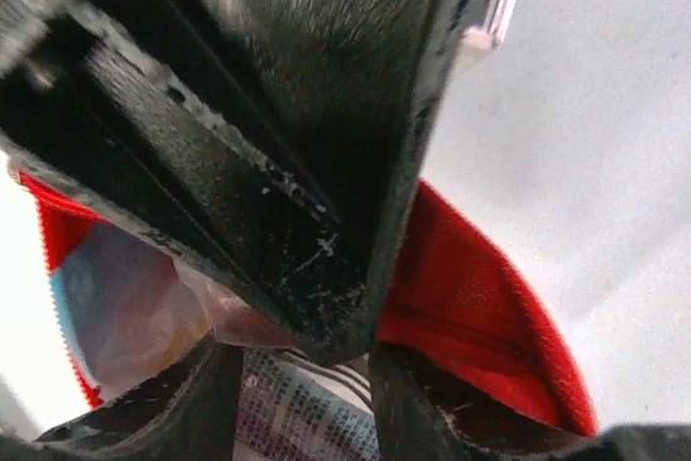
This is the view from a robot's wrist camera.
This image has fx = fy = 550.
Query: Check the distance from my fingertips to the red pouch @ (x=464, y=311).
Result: Around 5.8 centimetres to the red pouch @ (x=464, y=311).
